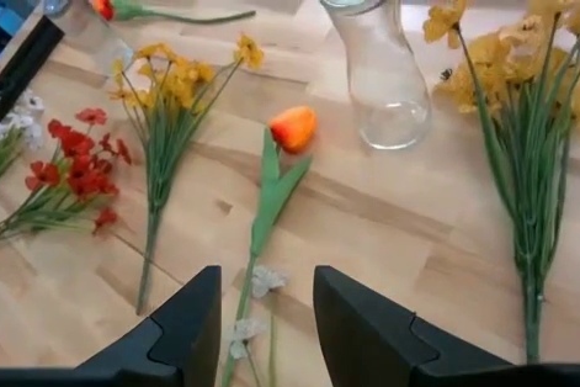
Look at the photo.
Which sideways direction, right or left, would bring the gripper nearer to the vase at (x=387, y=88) as the camera sees it? right
Which direction, left or right, do you sweep the vase to get it closer to the gripper, as the camera sees it? left
